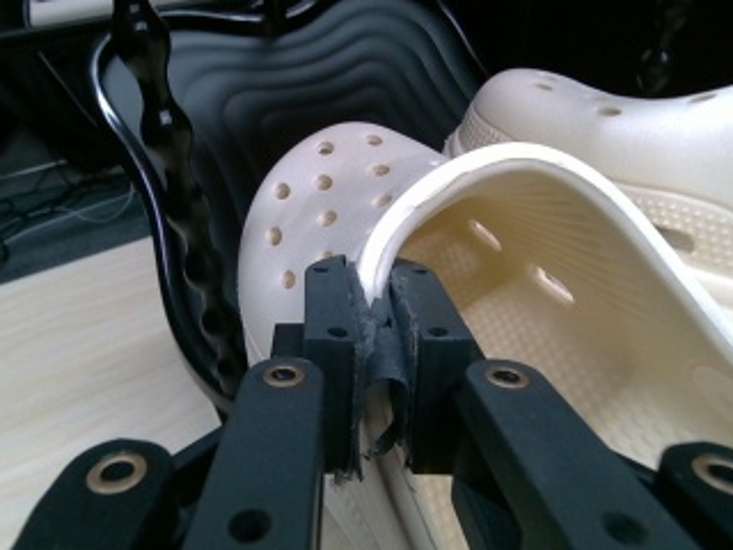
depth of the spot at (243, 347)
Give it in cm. 22.1 centimetres.
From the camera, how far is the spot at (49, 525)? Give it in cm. 4.8 centimetres.
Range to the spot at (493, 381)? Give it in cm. 7.3 centimetres.
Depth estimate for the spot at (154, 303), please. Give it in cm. 44.0 centimetres.
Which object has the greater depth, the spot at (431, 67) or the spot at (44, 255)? The spot at (44, 255).
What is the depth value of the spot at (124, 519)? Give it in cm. 5.0 centimetres.
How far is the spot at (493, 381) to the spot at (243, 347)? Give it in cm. 16.6 centimetres.
